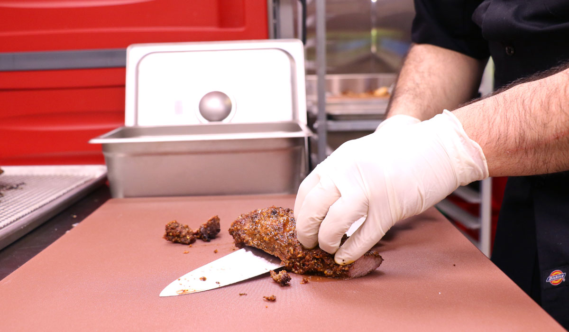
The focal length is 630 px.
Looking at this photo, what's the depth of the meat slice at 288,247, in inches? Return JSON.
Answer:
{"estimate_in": 25.9}
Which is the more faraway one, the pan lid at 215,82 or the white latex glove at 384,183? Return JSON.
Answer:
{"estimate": "pan lid"}
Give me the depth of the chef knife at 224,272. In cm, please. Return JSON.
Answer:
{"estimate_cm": 64.3}
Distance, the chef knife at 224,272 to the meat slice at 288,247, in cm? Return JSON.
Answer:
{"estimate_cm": 7.2}
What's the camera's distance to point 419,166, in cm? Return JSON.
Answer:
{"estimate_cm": 64.8}
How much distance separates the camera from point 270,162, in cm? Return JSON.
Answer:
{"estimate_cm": 84.7}
